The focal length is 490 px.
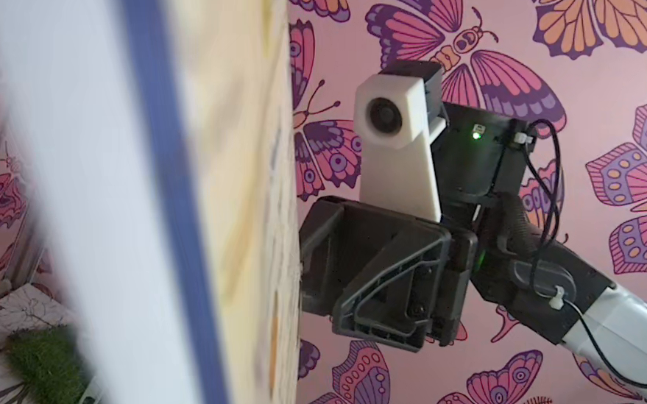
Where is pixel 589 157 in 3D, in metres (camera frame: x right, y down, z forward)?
(0.340, -0.051, 0.694)

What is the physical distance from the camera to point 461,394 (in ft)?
2.501

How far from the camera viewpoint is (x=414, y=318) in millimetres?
279

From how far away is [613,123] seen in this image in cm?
68.5

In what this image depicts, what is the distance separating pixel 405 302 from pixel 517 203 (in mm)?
133

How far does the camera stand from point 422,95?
274 millimetres

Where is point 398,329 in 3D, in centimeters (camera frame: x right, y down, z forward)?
(4.0, 6.7, 27.9)

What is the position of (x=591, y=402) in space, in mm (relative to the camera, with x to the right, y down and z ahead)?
(381, 274, 751)

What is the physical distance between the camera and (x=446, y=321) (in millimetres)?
293

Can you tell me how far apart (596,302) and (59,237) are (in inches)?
15.39

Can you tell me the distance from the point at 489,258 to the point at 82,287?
13.88 inches

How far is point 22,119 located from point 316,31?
2.218 ft

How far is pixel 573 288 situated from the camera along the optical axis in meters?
0.362

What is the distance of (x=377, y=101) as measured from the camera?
0.902 feet

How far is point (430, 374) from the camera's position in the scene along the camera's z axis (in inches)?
29.89

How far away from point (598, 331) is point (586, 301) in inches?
0.95

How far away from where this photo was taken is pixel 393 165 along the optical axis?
0.298 metres
